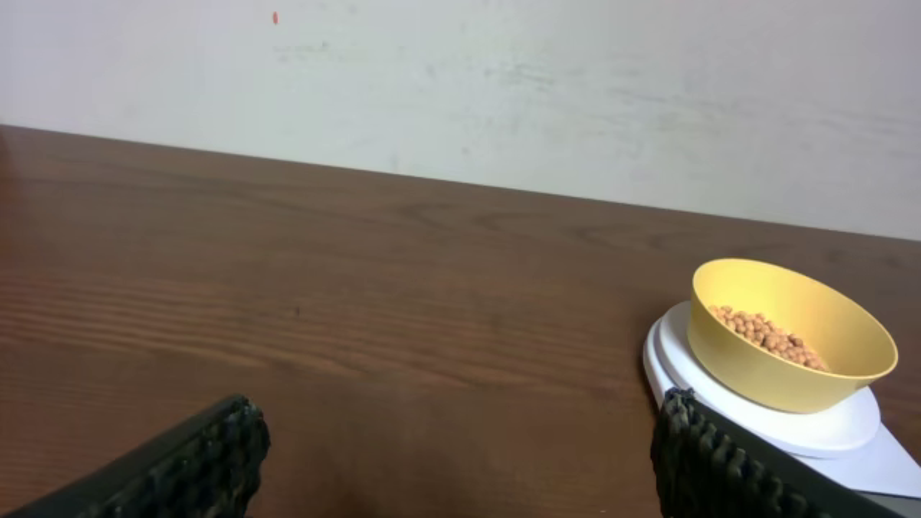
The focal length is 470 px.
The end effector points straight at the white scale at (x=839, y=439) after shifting 8.8 inches to the right and 5.6 inches down.
